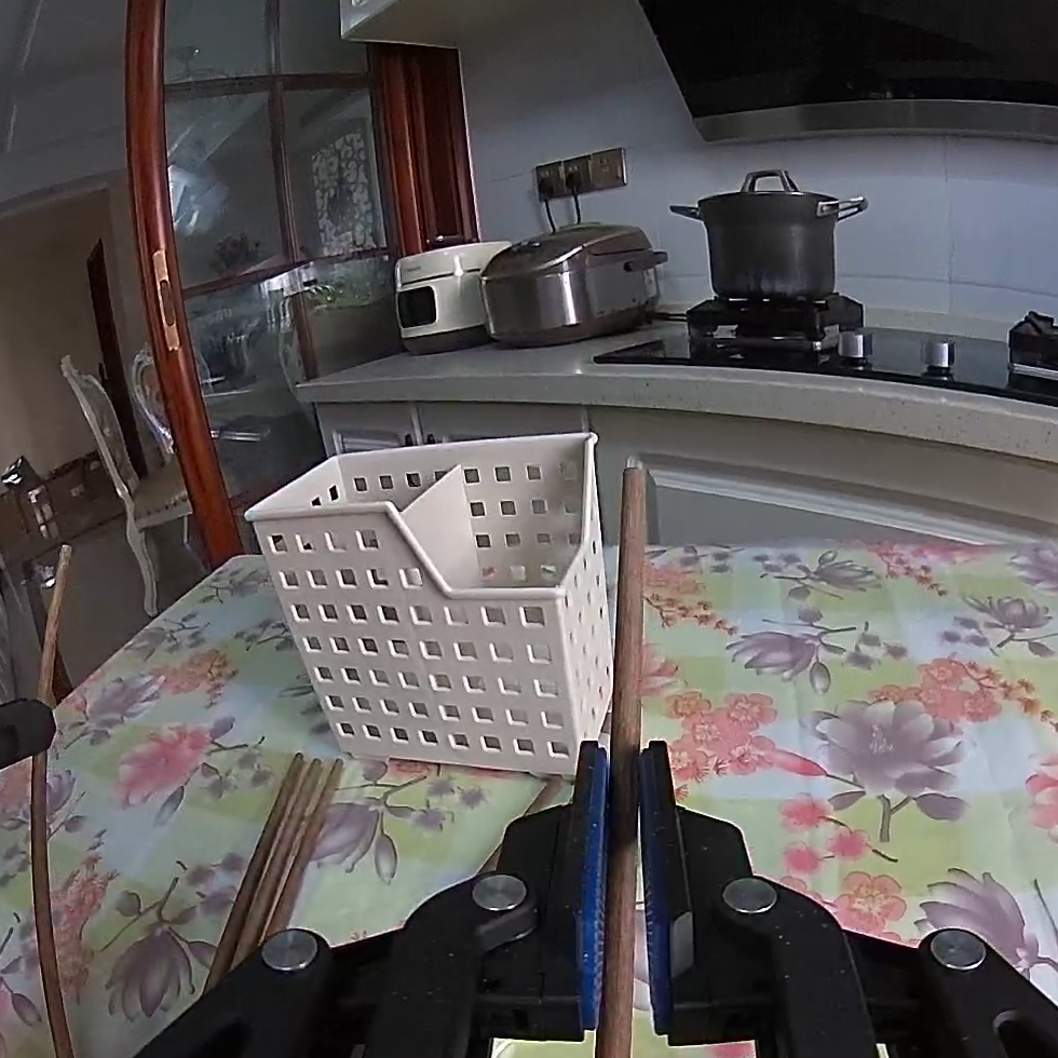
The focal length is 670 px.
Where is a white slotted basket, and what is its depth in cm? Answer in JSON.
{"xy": [438, 578], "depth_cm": 26.4}
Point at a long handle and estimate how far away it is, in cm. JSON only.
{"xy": [629, 573], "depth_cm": 17.0}
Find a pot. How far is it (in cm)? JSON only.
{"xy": [774, 242], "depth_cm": 80.2}
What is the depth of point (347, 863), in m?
0.276
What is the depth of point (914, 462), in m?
0.618
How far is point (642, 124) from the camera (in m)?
1.141
